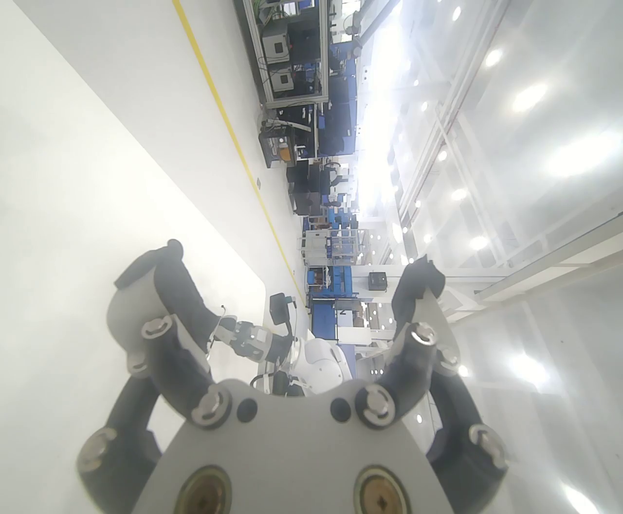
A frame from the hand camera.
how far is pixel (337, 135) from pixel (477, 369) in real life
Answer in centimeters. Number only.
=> 526.6
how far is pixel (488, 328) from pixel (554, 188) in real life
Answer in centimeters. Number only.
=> 273.6
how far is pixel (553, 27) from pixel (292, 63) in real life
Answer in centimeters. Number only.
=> 322.2
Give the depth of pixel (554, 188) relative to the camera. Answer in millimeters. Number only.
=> 2803
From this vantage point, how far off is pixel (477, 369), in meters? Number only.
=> 4.392
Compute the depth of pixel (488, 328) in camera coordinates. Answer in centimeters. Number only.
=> 424.7
